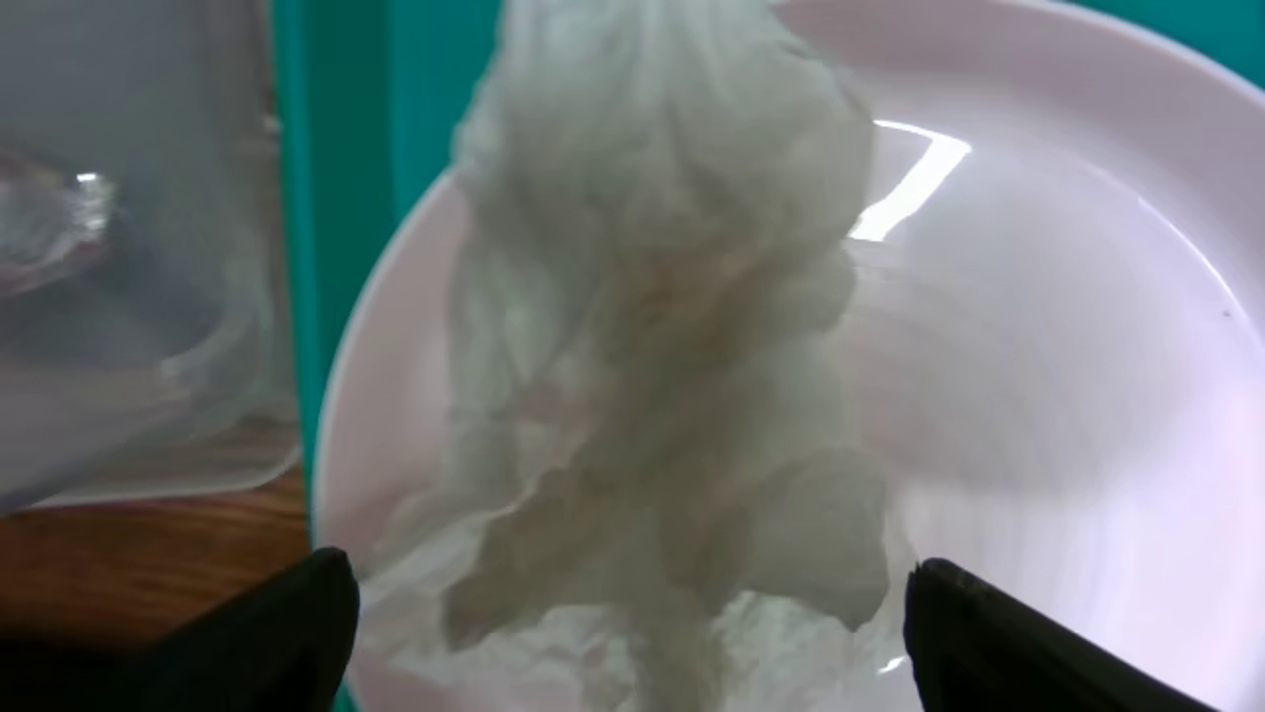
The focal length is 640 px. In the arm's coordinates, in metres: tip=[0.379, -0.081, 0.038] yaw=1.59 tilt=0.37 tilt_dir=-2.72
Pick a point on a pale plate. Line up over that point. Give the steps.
Pale plate: pixel (1052, 366)
Where the gripper would land: (646, 530)
Offset right in the picture ≈ 0.072 m
Offset up in the picture ≈ 0.031 m
Picture right, in the arm's axes = (cos(yaw), sin(yaw)) = (cos(1.59), sin(1.59)) = (-0.019, 1.000)
Picture up, in the arm's axes = (-sin(yaw), cos(yaw)) = (-1.000, -0.019)
Move = offset right × picture right + offset up × picture up = 0.072 × (-0.019, 1.000) + 0.031 × (-1.000, -0.019) = (-0.032, 0.071) m
Target = tip + move = (0.379, -0.081) + (-0.032, 0.071) = (0.347, -0.010) m
Distance to move = √((-0.032)² + 0.071²) = 0.078 m
Lined up before moving (within 0.02 m)? 0.078 ≥ 0.02, so no
